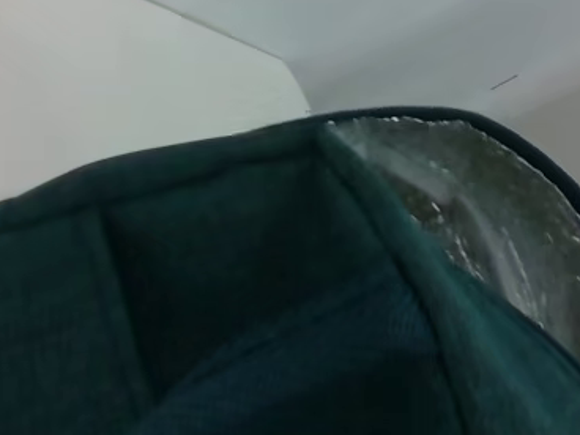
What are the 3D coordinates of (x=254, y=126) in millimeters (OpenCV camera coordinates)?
(-27, -69, 727)

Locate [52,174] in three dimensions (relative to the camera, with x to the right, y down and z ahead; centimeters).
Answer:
(-11.3, -2.1, 45.6)

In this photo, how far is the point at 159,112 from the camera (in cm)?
59.0

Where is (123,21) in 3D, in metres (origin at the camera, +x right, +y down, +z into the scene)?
(-0.105, -0.124, 0.598)

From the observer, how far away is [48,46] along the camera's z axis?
502 millimetres

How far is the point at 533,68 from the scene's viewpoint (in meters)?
1.237

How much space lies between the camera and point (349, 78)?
3.206ft

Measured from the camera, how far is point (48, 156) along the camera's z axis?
456 millimetres

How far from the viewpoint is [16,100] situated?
0.453 metres

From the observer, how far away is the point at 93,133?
19.86 inches

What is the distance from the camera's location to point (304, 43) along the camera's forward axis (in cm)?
83.8

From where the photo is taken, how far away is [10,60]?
463 mm
